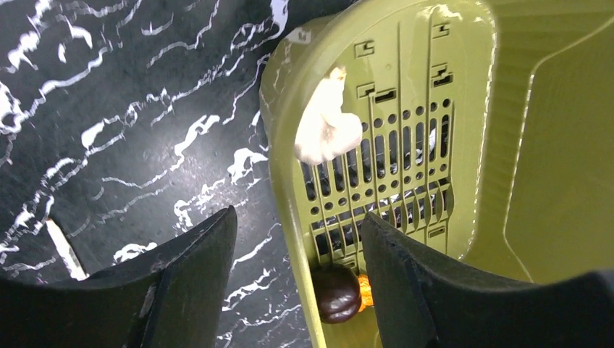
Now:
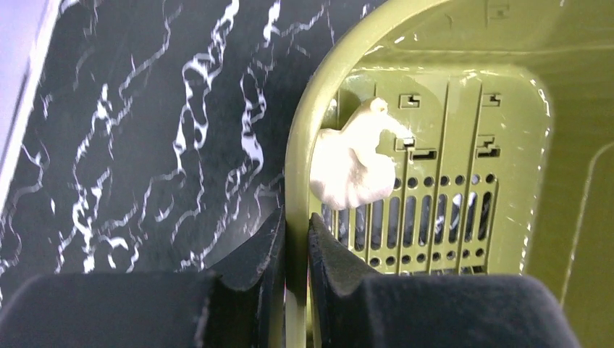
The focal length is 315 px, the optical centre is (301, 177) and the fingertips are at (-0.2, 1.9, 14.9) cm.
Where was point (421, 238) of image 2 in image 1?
[392, 168]
